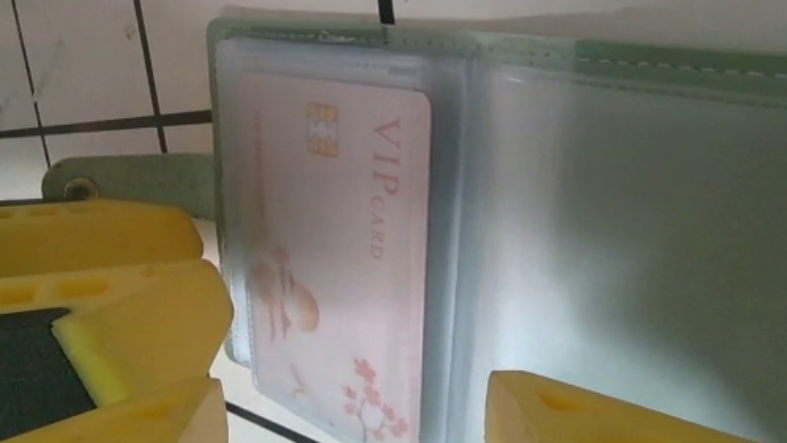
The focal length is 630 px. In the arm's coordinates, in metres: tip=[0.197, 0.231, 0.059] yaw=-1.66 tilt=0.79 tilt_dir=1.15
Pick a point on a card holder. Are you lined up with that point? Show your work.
Card holder: pixel (656, 219)
Spot straight below the gripper: (506, 309)
Offset right in the picture ≈ 0.026 m
Offset up in the picture ≈ 0.023 m
Picture right, in the arm's axes = (cos(yaw), sin(yaw)) = (cos(-1.66), sin(-1.66)) = (-0.089, -0.996)
Picture up, in the arm's axes = (-sin(yaw), cos(yaw)) = (0.996, -0.089)
Move = offset right × picture right + offset up × picture up = 0.026 × (-0.089, -0.996) + 0.023 × (0.996, -0.089) = (0.021, -0.028) m
Goal = tip + move = (0.197, 0.231) + (0.021, -0.028) = (0.218, 0.203) m
Length of the move = √(0.021² + (-0.028)²) = 0.035 m
Lined up (within 0.02 m)? 0.035 ≥ 0.02, so no
